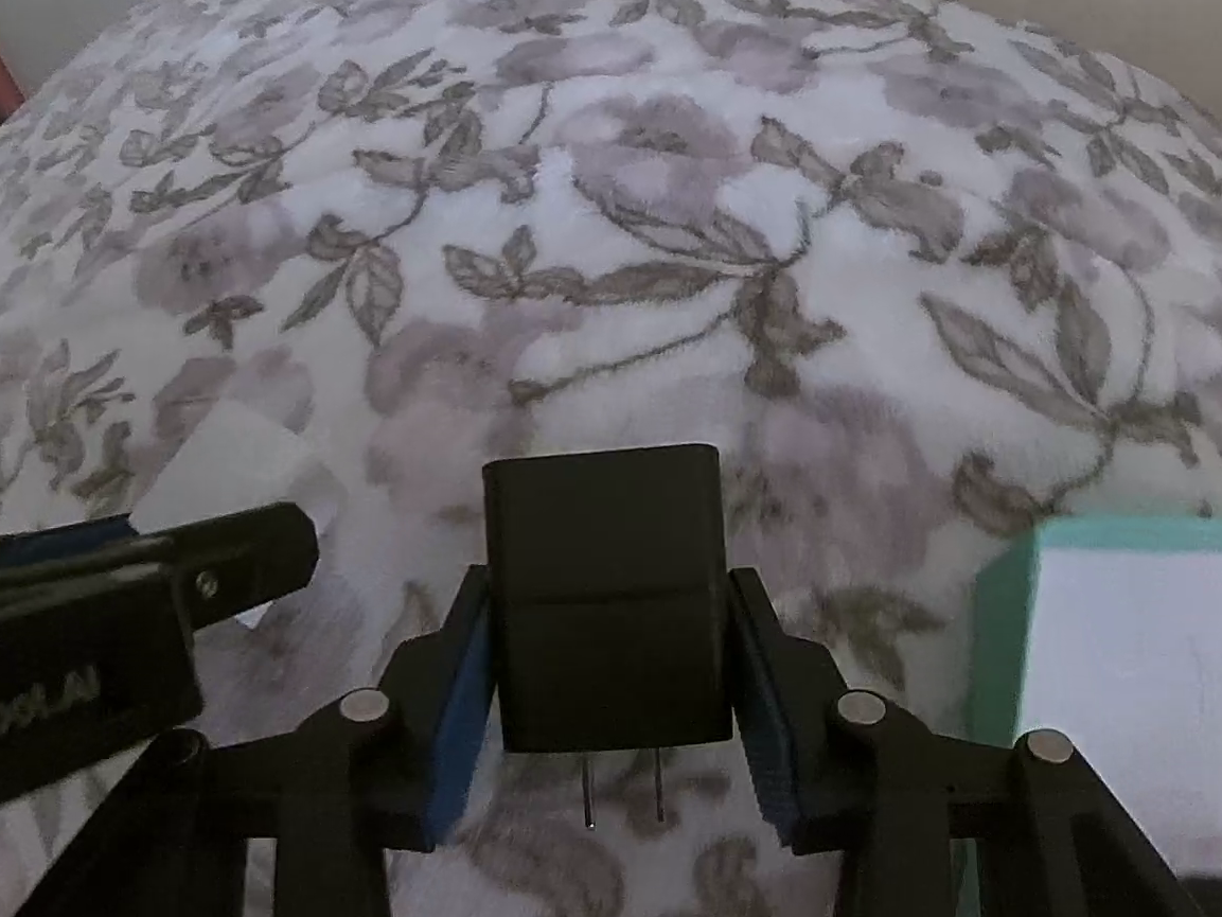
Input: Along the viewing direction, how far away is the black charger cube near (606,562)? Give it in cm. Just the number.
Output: 9.9
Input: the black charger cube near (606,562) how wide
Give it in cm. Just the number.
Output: 3.6
